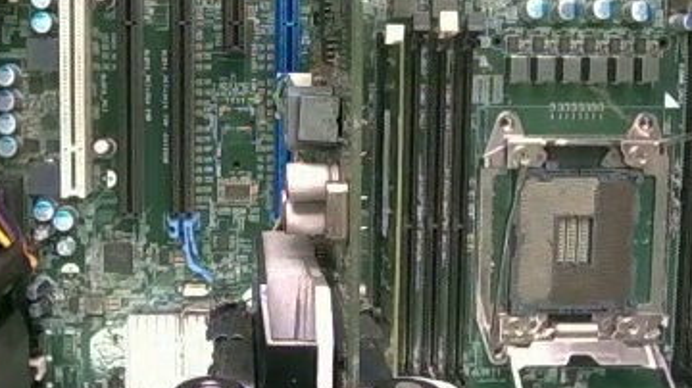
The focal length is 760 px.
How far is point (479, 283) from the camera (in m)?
0.302
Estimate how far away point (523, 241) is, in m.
0.301
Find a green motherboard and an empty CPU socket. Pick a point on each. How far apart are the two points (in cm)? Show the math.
Green motherboard: at (214, 277), depth ≈ 30.1 cm
Empty CPU socket: at (573, 239), depth ≈ 30.2 cm
Difference in the image plane ≈ 14.5 cm
Depth difference = 30.2 - 30.1 = 0.1 cm
Straight-line distance = √(difference in the image plane² + depth difference²) = √(14.5² + 0.1²) = 14.5 cm
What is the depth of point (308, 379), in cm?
12.0
